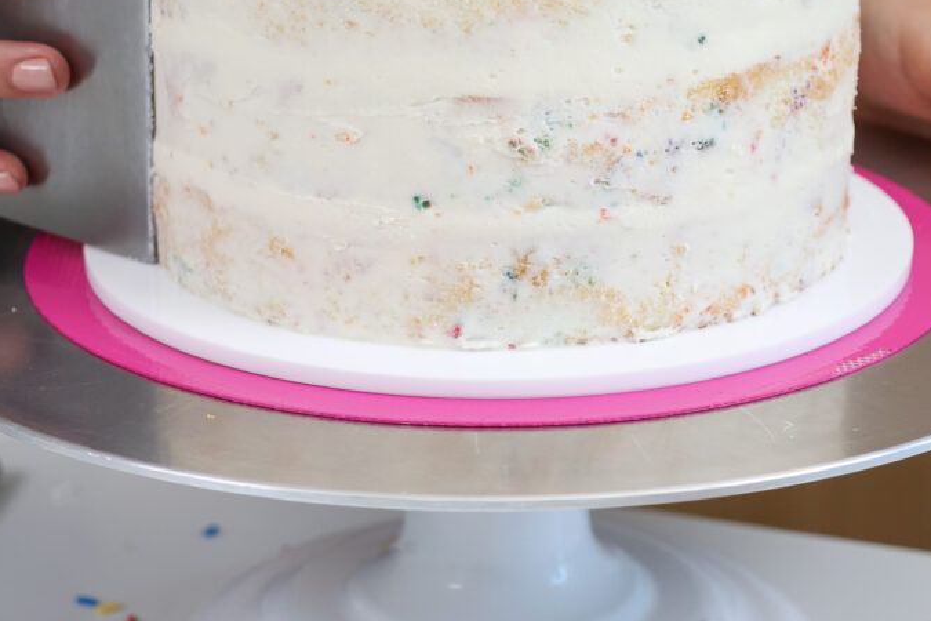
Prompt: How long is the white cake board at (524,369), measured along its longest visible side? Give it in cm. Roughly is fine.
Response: About 21 cm, I think.

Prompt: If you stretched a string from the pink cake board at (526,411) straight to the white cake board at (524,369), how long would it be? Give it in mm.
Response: Estimated: 19 mm.

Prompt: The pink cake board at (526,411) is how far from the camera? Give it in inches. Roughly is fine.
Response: Roughly 30 in.

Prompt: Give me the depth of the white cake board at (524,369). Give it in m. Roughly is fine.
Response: Approximately 0.78 m.

